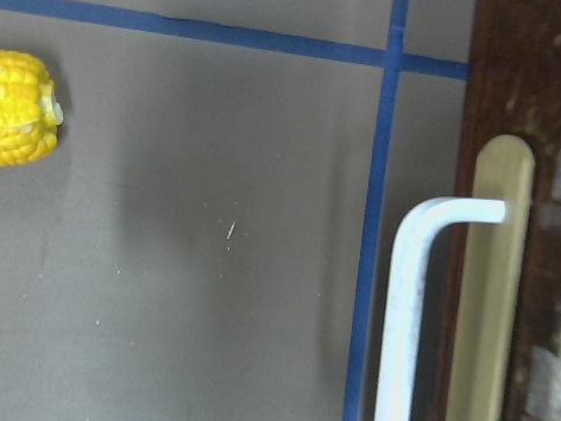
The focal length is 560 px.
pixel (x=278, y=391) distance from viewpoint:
34.0 centimetres
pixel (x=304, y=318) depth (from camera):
33.7 centimetres
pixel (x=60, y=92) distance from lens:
28.9 centimetres
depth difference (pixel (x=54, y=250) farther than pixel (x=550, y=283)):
10.6 centimetres
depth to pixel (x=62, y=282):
30.4 centimetres
